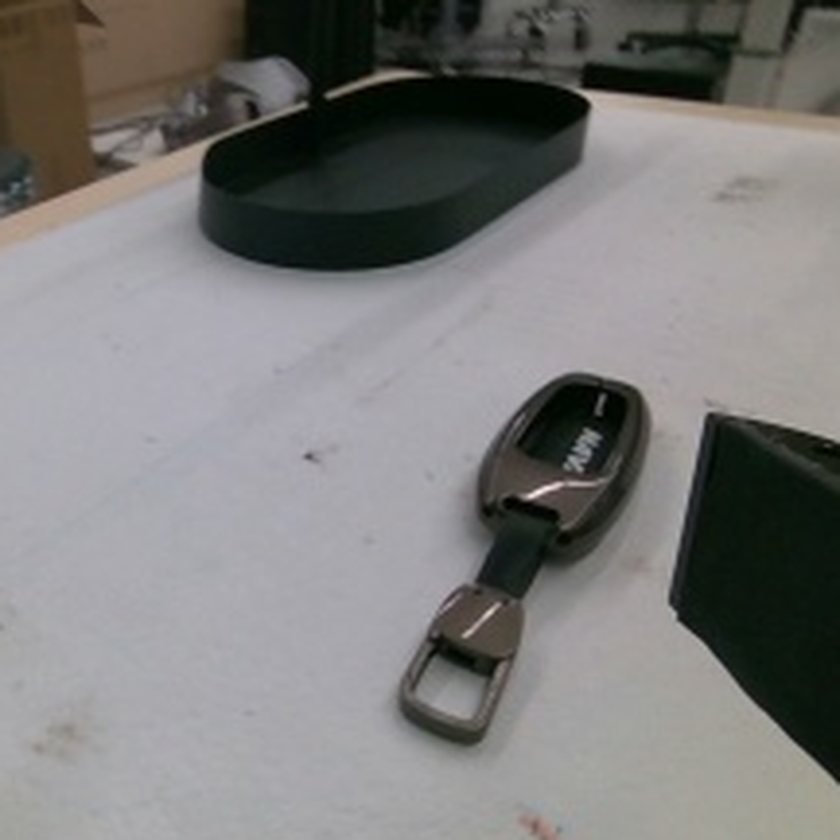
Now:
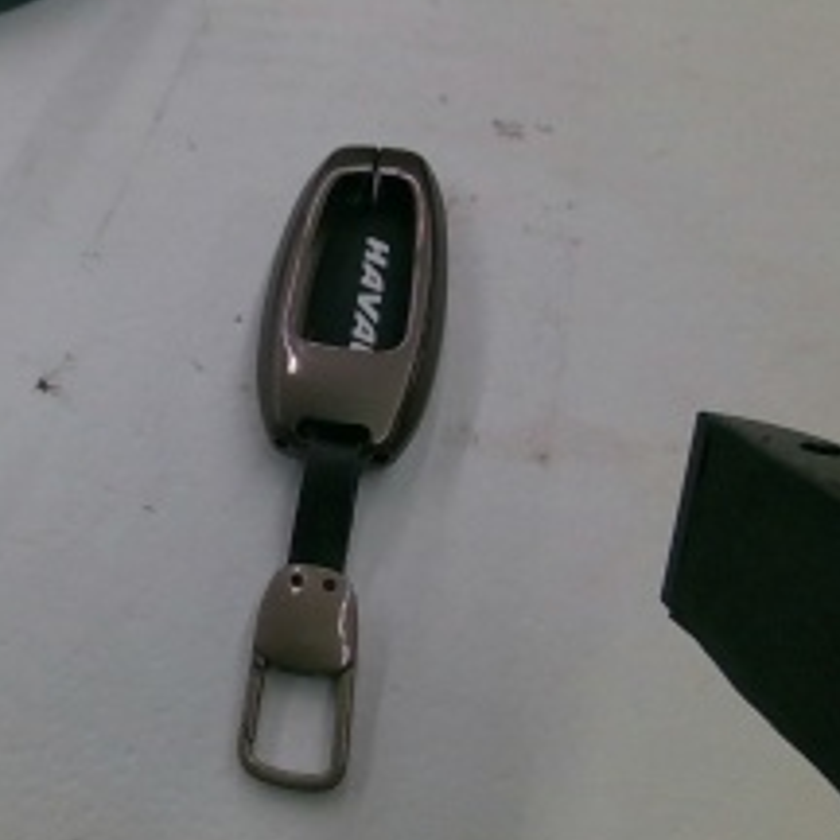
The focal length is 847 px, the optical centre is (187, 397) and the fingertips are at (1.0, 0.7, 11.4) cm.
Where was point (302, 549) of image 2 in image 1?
[486, 576]
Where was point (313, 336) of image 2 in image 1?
[529, 454]
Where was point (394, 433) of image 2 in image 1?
[579, 525]
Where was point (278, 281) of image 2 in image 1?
[508, 425]
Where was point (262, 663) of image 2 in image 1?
[434, 640]
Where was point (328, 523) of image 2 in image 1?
[513, 565]
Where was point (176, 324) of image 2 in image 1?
[420, 450]
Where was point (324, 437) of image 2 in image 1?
[522, 510]
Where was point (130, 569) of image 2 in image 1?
[342, 570]
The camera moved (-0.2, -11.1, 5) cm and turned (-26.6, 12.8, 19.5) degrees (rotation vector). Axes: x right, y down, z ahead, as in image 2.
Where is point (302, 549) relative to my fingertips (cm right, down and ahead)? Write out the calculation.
Match in image 1: (486, 576)
Lens distortion: small
With the camera's turn undone = (486, 576) rotated by (26.6, -12.8, -19.5) degrees = (266, 105)
Disparity in y = 105 - 549 = -444 px
Pixels from centre = 105 - 397 = -292 px
Depth = (focal length × move down - pixels from centre × move ahead) / disparity = (847 × (-11.1) - (-292) × 5) / (-444) = (-9401.7 - (-1460)) / (-444) = -7941.7 / (-444) = 17.9 cm
Right of the camera = (x - centre x) × depth / focal length = (302 - 187) × 17.9 / 847 = 2.4 cm
Down from the camera = (y - centre y) × depth / focal length = (549 - 397) × 17.9 / 847 = 3.2 cm
Offset = (right, down, depth) - fingertips = (2.4, 3.2, 17.9) - (1.0, 0.7, 11.4) = (1.4, 2.5, 6.5) cm
Would closing now pinch that exact spot? no
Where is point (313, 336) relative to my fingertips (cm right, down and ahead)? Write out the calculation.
Match in image 1: (529, 454)
Lens distortion: small
With the camera's turn undone = (529, 454) rotated by (26.6, -12.8, -19.5) degrees = (279, -38)
Disparity in y = -38 - 336 = -374 px
Pixels from centre = -38 - 397 = -435 px
Depth = (focal length × move down - pixels from centre × move ahead) / disparity = (847 × (-11.1) - (-435) × 5) / (-374) = (-9401.7 - (-2175)) / (-374) = -7226.7 / (-374) = 19.3 cm
Right of the camera = (x - centre x) × depth / focal length = (313 - 187) × 19.3 / 847 = 2.9 cm
Down from the camera = (y - centre y) × depth / focal length = (336 - 397) × 19.3 / 847 = -1.4 cm
Offset = (right, down, depth) - fingertips = (2.9, -1.4, 19.3) - (1.0, 0.7, 11.4) = (1.9, -2.1, 7.9) cm
Would closing now pinch that exact spot? no
